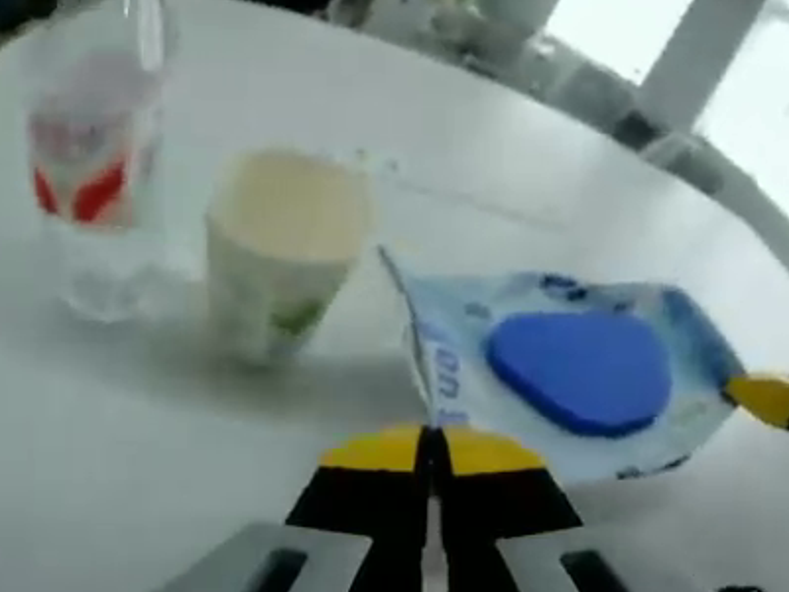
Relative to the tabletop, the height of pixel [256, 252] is 75 mm.
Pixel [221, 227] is 75 mm above the tabletop.
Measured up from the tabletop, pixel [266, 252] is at 75 mm.
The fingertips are 61 mm off the tabletop.
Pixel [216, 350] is 0 mm above the tabletop.
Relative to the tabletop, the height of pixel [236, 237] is 75 mm.
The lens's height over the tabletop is 167 mm.
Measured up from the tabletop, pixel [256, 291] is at 55 mm.
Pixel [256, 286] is 58 mm above the tabletop.
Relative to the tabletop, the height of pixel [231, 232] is 75 mm.
